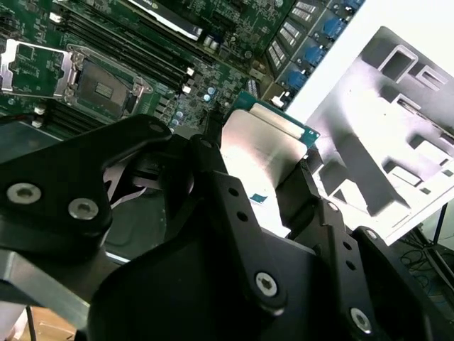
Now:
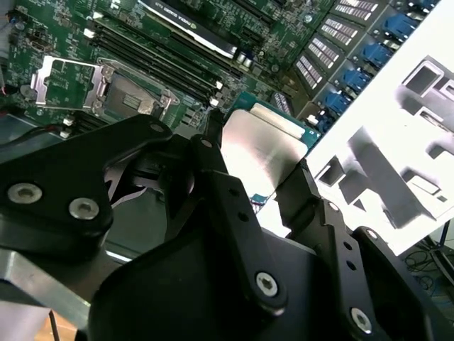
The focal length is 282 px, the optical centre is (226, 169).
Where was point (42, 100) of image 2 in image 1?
[8, 86]
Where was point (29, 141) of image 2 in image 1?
[0, 129]
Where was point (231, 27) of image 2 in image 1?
[201, 12]
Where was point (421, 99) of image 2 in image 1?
[397, 85]
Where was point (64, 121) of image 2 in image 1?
[35, 109]
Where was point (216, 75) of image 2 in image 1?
[189, 62]
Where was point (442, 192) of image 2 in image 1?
[424, 183]
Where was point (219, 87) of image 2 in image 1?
[190, 73]
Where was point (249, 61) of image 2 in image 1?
[215, 44]
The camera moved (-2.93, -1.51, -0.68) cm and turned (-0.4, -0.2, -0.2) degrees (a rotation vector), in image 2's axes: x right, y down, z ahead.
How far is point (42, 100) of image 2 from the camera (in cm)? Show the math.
Same point in image 1: (8, 86)
Lens distortion: small
With the camera's turn undone = (8, 86) rotated by (0.4, 0.2, 0.2) degrees = (9, 83)
Shift in x = 9 - 42 = -33 px
Pixels from centre = 9 - 226 = -217 px
Depth = (focal length * move right - pixels from centre * move ahead) / shift = (282 * (-2.93) - (-217) * (-0.68)) / (-33) = (-826.26 - 147.56) / (-33) = -973.82 / (-33) = 29.5 cm
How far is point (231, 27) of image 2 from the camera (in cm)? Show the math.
Same point in image 1: (201, 12)
Lens distortion: small
With the camera's turn undone = (201, 12) rotated by (0.4, 0.2, 0.2) degrees = (202, 9)
Shift in x = 202 - 231 = -29 px
Pixels from centre = 202 - 226 = -24 px
Depth = (focal length * move right - pixels from centre * move ahead) / shift = (282 * (-2.93) - (-24) * (-0.68)) / (-29) = (-826.26 - 16.32) / (-29) = -842.58 / (-29) = 29.1 cm
